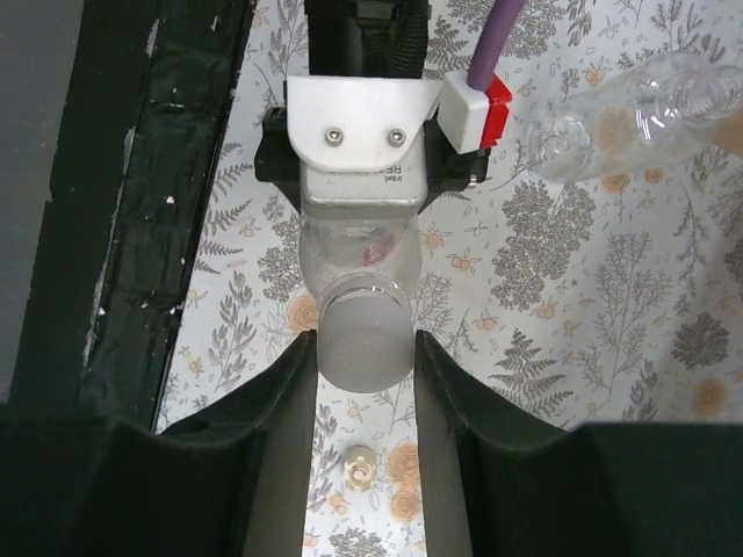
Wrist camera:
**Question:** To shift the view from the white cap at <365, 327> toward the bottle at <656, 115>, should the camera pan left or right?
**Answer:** Right.

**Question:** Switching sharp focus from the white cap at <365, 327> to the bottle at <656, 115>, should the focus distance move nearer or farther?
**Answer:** Farther.

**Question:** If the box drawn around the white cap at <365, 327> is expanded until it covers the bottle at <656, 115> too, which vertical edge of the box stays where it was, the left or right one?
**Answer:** Left.

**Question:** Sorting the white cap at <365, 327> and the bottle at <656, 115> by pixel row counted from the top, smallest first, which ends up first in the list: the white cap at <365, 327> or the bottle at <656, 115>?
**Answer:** The bottle.

